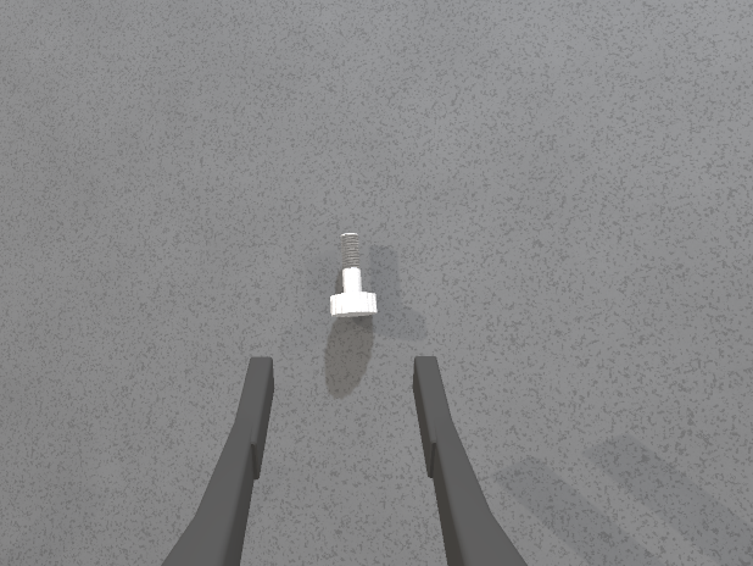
For alignment with the spot at [159, 239], would you move the gripper left or right?
left
fingertips—the bolt distance in metres? Leave out the unit.
0.052
How far above or below the gripper's pointing line is the spot at [159, 239] in the wrist camera image in metres? Leave out the unit. Use signs: + is down.
-0.004
How far would my fingertips travel in a straight line to get to the spot at [470, 17] in metres? Leave out the unit.
0.174
Depth reading at the spot at [159, 239] in metres? Leave out the unit.
0.278
sideways move needed to align with the spot at [117, 362] in metres? Leave out the unit. Use signs: + is right.
-0.108
How much farther forward along the approach axis is the spot at [117, 362] than the fingertips in metres? Leave out the unit.
0.068
